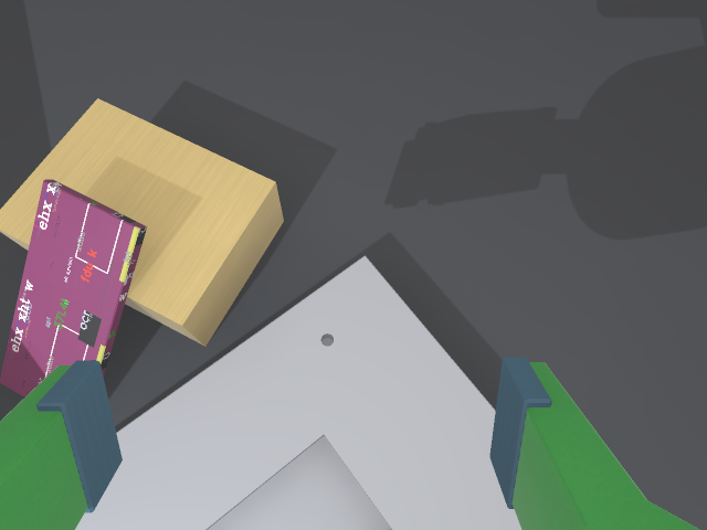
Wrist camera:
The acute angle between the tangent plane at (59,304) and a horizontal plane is 37°.
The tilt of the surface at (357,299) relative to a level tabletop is 0°.
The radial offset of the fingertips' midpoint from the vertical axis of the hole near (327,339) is 1.5 inches.
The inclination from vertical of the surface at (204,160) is 90°.
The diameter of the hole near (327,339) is 0.2 inches.
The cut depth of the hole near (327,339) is 0.3 inches.
